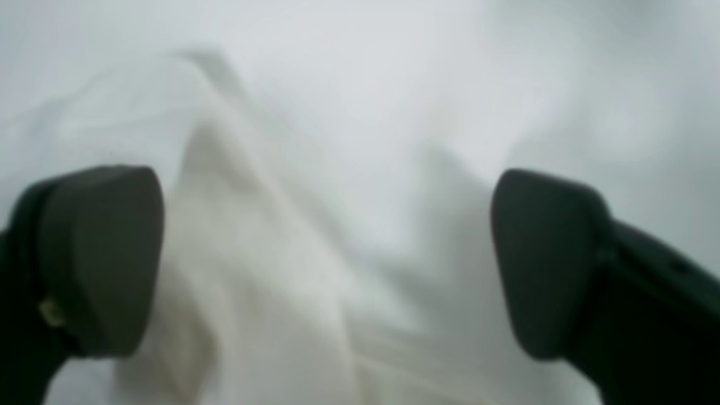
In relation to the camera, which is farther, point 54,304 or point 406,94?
point 406,94

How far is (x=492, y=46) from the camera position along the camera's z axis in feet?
0.526

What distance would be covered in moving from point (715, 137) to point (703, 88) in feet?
0.052

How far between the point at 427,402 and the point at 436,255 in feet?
0.151

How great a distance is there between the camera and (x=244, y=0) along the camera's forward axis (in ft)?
0.599

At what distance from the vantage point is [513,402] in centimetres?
13.8

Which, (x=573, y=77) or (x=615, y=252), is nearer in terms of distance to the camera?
(x=615, y=252)

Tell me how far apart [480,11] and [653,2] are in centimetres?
5.3

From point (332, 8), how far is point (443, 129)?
0.064m

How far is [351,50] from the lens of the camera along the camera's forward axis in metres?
0.170

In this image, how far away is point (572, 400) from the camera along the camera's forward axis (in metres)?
0.137

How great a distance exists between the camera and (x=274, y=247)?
6.14 inches

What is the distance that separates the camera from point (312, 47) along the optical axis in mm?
173

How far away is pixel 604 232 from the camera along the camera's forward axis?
2.73 inches

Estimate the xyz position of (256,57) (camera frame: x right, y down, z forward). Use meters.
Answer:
(-0.041, -0.057, 0.176)

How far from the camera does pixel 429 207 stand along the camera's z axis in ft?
0.503

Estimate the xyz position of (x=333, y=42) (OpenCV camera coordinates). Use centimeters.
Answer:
(-1.0, -6.0, 17.2)

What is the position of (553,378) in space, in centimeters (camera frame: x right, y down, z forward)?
(5.8, 5.3, 13.9)

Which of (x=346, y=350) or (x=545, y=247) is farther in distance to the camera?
(x=346, y=350)

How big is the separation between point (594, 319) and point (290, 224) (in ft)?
0.350
